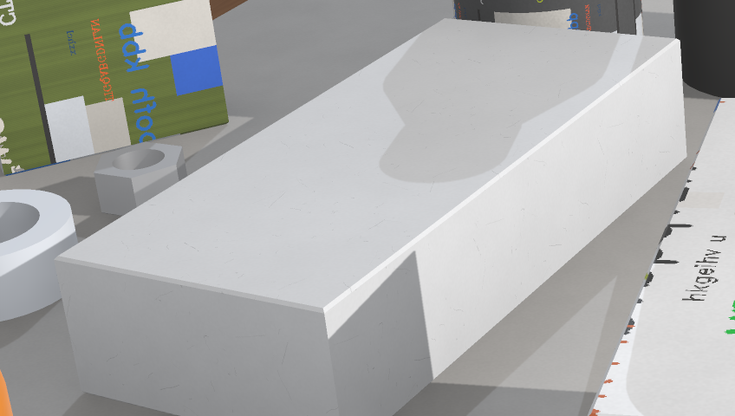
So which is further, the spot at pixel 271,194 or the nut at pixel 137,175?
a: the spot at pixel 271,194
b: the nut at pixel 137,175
b
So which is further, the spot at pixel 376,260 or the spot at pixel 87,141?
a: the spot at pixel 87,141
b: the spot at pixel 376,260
a
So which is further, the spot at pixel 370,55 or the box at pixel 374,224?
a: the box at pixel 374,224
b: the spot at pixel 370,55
b
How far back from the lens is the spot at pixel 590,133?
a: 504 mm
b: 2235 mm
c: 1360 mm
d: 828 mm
a
